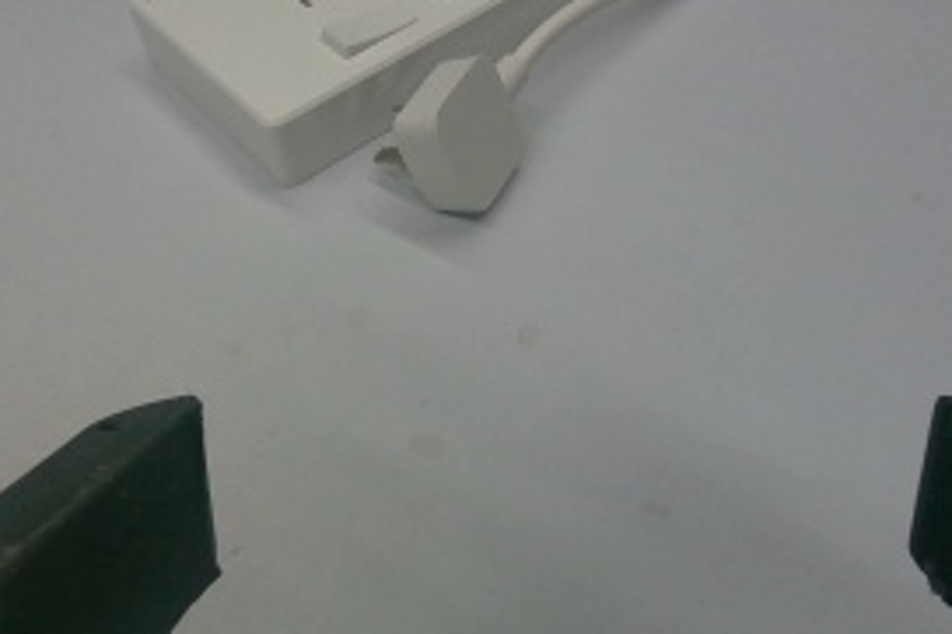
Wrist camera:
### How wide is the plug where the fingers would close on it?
Around 0.038 m.

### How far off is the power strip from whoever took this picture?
Around 0.237 m.

